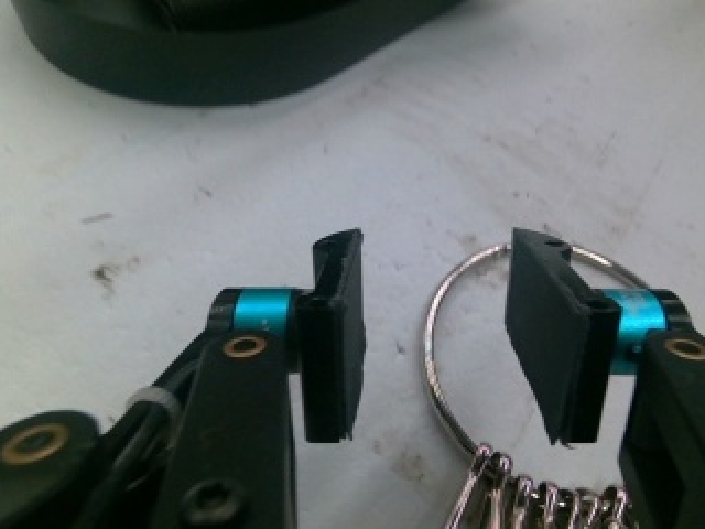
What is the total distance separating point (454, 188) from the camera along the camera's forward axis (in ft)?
0.580

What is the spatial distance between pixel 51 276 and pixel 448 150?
0.461 feet

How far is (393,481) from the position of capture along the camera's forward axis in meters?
0.118

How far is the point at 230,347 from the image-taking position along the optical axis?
72 mm

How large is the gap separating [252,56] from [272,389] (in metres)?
0.149

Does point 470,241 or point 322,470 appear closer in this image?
point 322,470

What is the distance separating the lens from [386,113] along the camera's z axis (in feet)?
0.652

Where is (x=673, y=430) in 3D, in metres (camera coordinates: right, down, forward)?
(0.041, 0.021, 0.057)

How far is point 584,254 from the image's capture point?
0.531 feet

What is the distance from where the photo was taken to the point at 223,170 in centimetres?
17.3

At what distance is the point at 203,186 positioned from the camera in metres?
0.168

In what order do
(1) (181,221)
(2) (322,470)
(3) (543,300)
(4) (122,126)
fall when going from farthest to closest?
1. (4) (122,126)
2. (1) (181,221)
3. (2) (322,470)
4. (3) (543,300)

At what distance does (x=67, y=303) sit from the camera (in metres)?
0.139

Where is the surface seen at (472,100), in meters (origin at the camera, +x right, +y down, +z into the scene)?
(0.054, -0.073, 0.209)

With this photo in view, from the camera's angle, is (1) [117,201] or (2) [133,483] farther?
(1) [117,201]

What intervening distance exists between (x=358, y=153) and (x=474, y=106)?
63 millimetres
